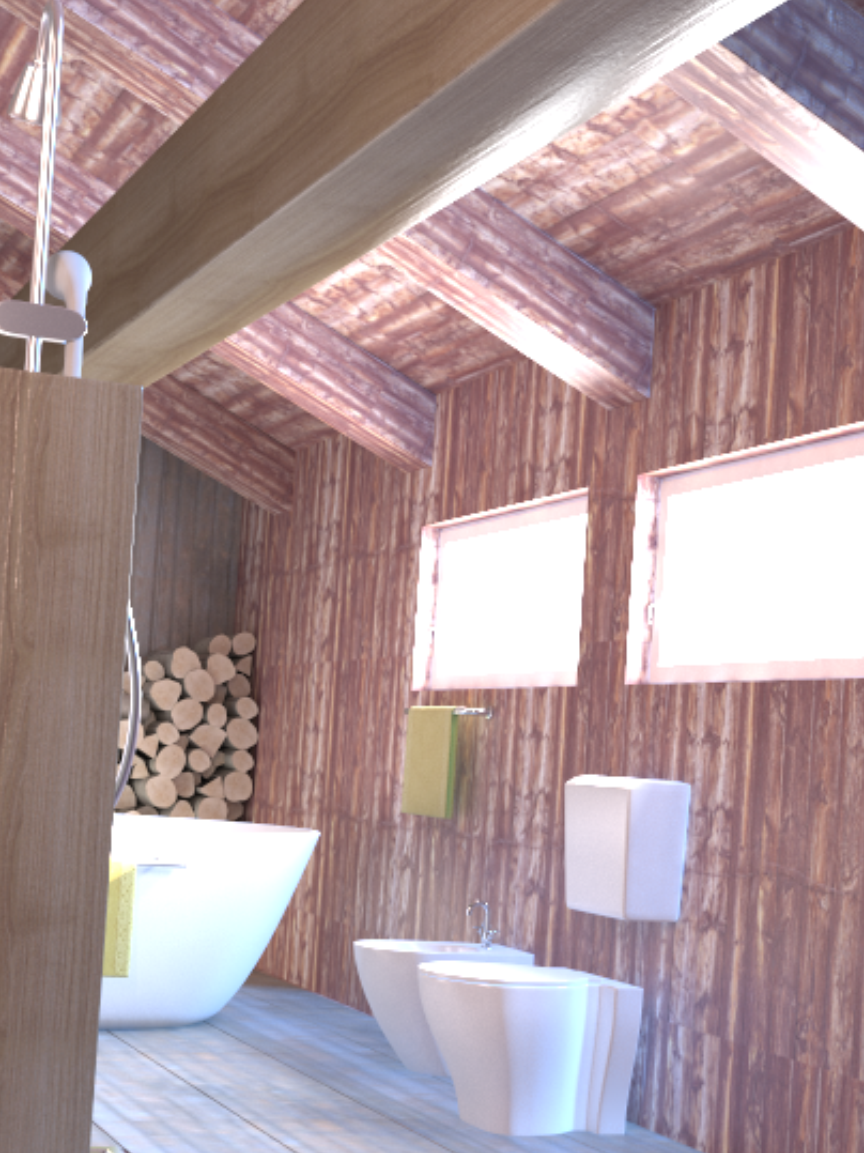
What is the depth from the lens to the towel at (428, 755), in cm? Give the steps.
Edges: (432, 705), (427, 816)
True span across the view ≈ 36.6 cm
Span in pixels = √((432 − 427)² + (816 − 705)²) = 111 px
Focal length ≈ 1900 px
Depth = focal length × true span ÷ span in pixels = 1900 × 36.6 ÷ 111 = 626.5 cm
